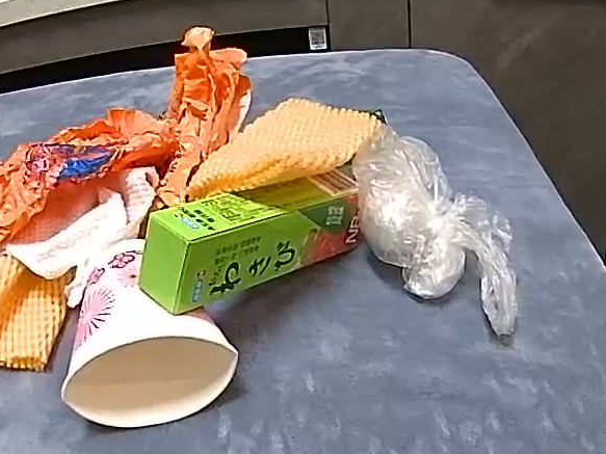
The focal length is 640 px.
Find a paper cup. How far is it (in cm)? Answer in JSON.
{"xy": [147, 365], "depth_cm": 29.2}
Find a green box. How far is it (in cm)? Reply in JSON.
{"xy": [210, 248], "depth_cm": 28.0}
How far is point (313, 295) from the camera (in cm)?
36.0
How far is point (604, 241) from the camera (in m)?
1.095
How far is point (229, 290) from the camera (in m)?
0.309
